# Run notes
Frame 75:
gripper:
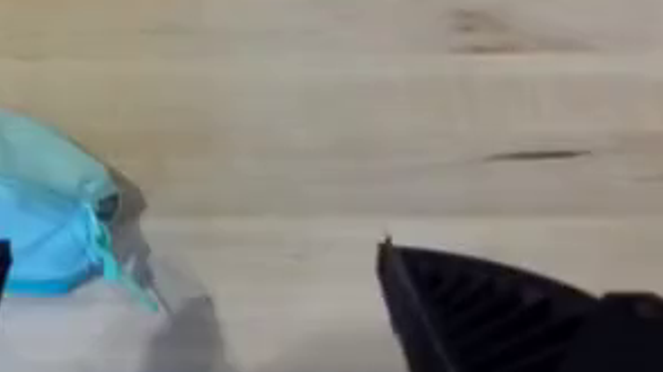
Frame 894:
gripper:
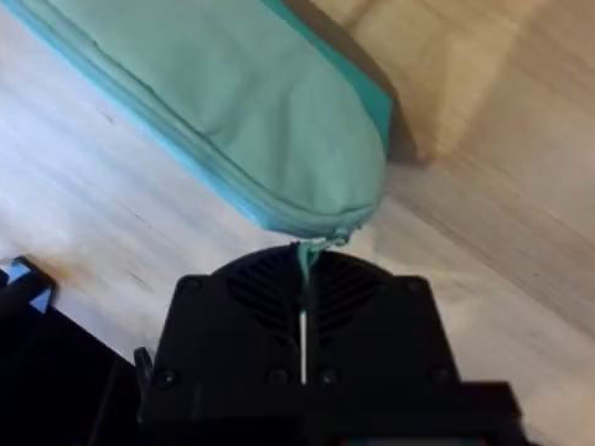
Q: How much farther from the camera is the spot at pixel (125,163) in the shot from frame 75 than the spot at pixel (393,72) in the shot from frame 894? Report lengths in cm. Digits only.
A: 20.8
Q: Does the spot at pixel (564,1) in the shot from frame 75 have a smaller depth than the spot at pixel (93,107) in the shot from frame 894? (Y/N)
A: N
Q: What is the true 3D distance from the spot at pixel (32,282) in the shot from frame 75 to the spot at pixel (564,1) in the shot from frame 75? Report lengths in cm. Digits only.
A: 32.5
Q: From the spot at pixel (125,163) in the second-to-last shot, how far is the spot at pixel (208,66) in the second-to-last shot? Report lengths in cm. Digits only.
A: 7.1
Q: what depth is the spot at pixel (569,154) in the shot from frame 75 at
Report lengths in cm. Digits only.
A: 46.4
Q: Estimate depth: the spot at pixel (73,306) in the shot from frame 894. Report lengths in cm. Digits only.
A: 43.4
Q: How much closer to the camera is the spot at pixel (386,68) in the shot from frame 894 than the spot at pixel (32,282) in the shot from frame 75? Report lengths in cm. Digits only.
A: 16.4
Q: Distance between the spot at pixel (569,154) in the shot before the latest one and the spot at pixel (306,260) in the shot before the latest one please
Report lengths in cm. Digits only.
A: 15.0
